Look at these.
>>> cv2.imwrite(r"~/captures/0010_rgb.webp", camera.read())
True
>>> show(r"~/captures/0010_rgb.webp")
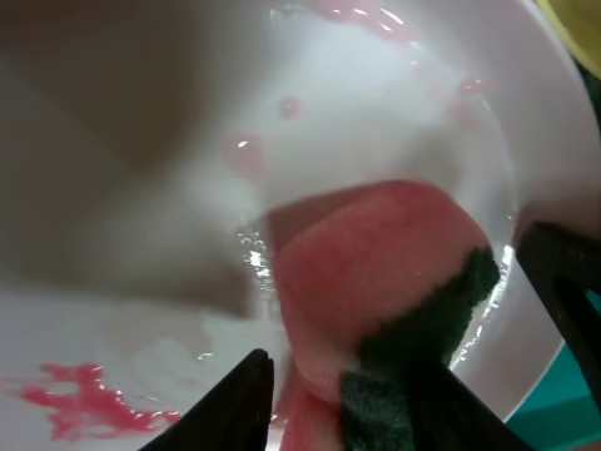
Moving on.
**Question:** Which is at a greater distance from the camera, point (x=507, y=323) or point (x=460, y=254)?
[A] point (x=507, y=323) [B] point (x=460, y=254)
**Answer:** A

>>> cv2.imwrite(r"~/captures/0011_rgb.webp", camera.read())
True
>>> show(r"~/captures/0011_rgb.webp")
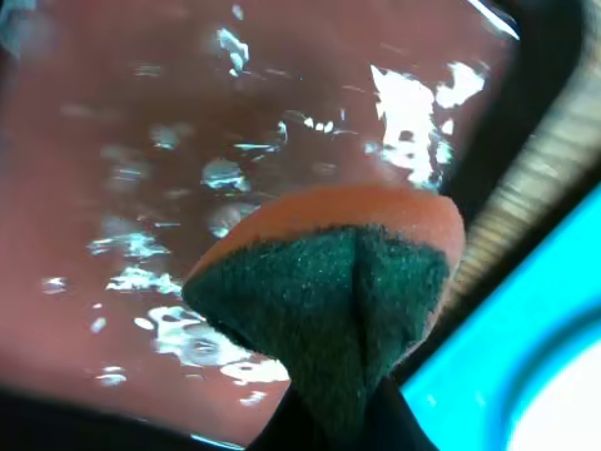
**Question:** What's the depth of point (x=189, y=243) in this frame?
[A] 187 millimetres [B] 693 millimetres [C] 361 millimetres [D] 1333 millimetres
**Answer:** A

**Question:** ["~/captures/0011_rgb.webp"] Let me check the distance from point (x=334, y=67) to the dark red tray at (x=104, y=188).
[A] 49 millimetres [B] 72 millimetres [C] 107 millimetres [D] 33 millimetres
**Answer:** C

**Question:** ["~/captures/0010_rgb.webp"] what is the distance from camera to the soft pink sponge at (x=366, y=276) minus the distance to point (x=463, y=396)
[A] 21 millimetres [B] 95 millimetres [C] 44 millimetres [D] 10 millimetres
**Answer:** A

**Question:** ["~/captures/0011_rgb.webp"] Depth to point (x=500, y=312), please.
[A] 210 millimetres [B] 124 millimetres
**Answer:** A

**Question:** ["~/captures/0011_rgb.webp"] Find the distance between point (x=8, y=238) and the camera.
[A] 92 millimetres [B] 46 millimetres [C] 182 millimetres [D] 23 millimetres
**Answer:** C

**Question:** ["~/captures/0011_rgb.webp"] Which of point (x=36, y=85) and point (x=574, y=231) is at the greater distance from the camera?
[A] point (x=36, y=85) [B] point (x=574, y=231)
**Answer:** B

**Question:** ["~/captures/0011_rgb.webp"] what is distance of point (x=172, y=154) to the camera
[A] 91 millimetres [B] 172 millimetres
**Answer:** B

